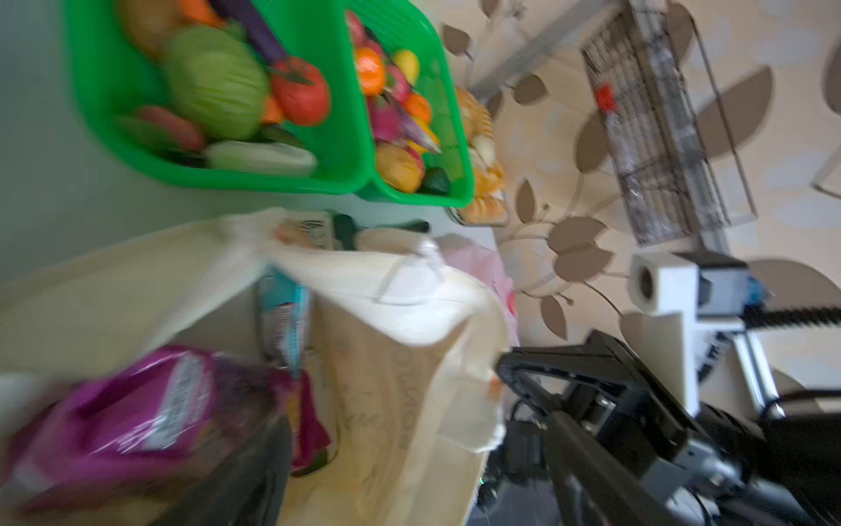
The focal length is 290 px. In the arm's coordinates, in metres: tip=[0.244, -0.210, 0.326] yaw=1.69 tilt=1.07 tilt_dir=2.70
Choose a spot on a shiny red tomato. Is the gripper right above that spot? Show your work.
Shiny red tomato: pixel (299, 84)
Going straight down, the gripper lands at: (244, 408)
Offset right in the image ≈ 0.007 m
Offset up in the image ≈ 0.346 m
Image right, in the arm's axes = (cos(yaw), sin(yaw)) = (cos(1.69), sin(1.69)) = (-0.119, 0.993)
Image up, in the arm's axes = (-sin(yaw), cos(yaw)) = (-0.993, -0.119)
Move = offset right × image right + offset up × image up = 0.007 × (-0.119, 0.993) + 0.346 × (-0.993, -0.119) = (-0.344, -0.034) m
Target = tip + move = (0.244, -0.210) + (-0.344, -0.034) = (-0.100, -0.244) m
Distance to move = √((-0.344)² + (-0.034)²) = 0.346 m
Lined up (within 0.02 m)? 0.346 ≥ 0.02, so no
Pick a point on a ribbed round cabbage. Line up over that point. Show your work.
Ribbed round cabbage: pixel (217, 79)
Going straight down, the gripper lands at: (244, 408)
Offset right in the image ≈ -0.069 m
Offset up in the image ≈ 0.273 m
Image right, in the arm's axes = (cos(yaw), sin(yaw)) = (cos(1.69), sin(1.69)) = (-0.119, 0.993)
Image up, in the arm's axes = (-sin(yaw), cos(yaw)) = (-0.993, -0.119)
Move = offset right × image right + offset up × image up = -0.069 × (-0.119, 0.993) + 0.273 × (-0.993, -0.119) = (-0.263, -0.101) m
Target = tip + move = (0.244, -0.210) + (-0.263, -0.101) = (-0.019, -0.311) m
Distance to move = √((-0.263)² + (-0.101)²) = 0.282 m
Lined up before moving (within 0.02 m)? 0.282 ≥ 0.02, so no
